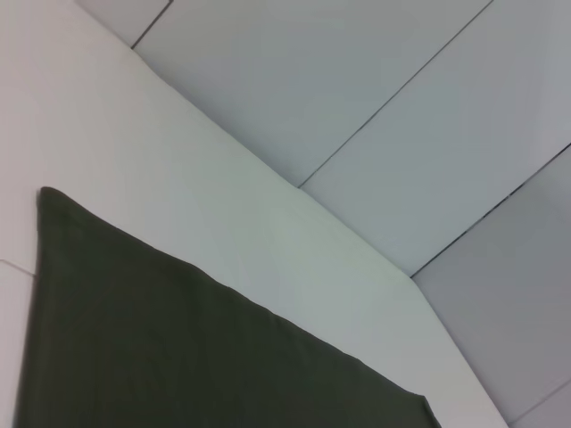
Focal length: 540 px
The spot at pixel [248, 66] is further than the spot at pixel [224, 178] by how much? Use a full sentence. Along the depth axis, the spot at pixel [248, 66] lies beyond the spot at pixel [224, 178] by 13.2 centimetres.
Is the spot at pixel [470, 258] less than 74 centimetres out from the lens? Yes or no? No
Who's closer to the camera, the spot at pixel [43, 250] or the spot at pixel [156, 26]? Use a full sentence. Looking at the spot at pixel [43, 250] and the spot at pixel [156, 26], what sits nearer the lens is the spot at pixel [43, 250].
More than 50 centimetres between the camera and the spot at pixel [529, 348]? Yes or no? Yes
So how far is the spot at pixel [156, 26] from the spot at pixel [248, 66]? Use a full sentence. Taking depth into account, the spot at pixel [156, 26] and the spot at pixel [248, 66] are 14.8 centimetres apart.
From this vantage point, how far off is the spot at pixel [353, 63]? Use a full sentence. Relative to the camera, the spot at pixel [353, 63] sits at a depth of 88.8 centimetres.
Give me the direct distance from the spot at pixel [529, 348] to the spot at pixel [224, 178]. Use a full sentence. The spot at pixel [224, 178] lies at a distance from the spot at pixel [529, 348] of about 63.2 centimetres.
